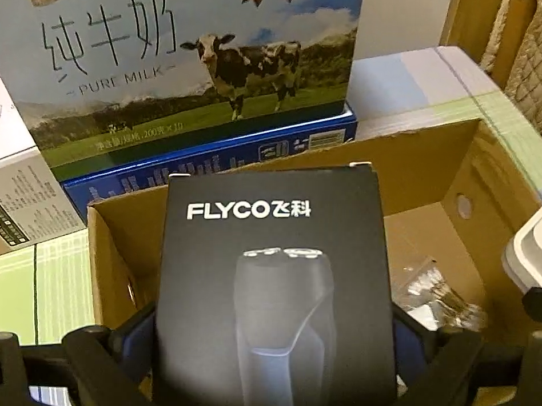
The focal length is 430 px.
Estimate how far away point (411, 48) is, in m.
0.70
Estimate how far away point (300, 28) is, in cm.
28.8
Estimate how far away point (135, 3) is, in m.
0.23
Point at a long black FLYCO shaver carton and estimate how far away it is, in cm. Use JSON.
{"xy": [275, 301], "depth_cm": 12.6}
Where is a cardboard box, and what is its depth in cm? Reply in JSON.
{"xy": [167, 7], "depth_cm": 24.2}
